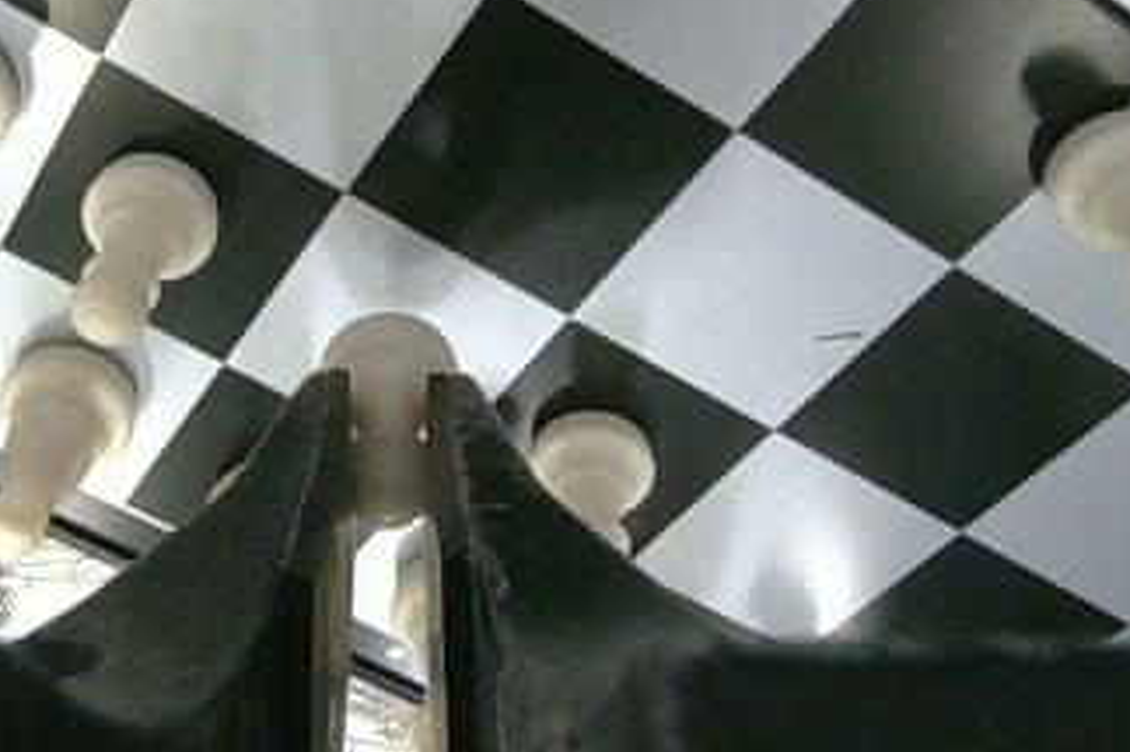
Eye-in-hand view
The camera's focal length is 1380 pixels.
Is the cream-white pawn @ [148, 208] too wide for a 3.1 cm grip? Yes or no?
no
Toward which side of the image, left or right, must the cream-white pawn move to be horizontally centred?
right
